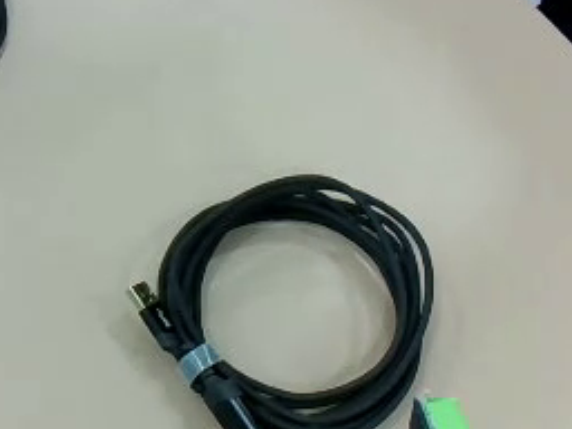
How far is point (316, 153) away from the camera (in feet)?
1.461

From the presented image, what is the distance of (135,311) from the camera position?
1.251 feet

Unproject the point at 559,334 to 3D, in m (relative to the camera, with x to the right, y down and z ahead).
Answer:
(0.149, 0.063, 0.420)

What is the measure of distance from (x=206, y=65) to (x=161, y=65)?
0.085ft

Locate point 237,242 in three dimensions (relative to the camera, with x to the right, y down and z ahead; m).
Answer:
(-0.024, 0.014, 0.410)

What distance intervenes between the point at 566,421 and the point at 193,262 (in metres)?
0.209

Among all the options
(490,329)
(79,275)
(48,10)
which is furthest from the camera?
(48,10)

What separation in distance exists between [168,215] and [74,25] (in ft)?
0.456

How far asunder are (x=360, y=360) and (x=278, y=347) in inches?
1.63

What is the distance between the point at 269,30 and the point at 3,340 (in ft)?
0.800

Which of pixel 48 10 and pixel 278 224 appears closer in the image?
pixel 278 224

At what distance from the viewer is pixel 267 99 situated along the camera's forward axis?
0.457 meters

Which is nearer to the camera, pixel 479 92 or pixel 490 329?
pixel 490 329

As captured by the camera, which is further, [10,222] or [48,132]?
[48,132]

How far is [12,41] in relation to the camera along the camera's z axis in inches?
17.53

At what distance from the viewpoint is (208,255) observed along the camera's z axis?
0.391m

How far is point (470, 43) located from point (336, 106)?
0.369 ft

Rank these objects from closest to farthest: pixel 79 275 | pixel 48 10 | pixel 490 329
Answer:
pixel 79 275 < pixel 490 329 < pixel 48 10

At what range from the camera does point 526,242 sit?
44.4 cm

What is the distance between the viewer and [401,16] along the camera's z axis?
509 mm

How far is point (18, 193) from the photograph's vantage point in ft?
1.310

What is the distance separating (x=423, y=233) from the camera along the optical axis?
17.06 inches

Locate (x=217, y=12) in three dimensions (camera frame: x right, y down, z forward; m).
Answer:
(-0.040, -0.123, 0.483)
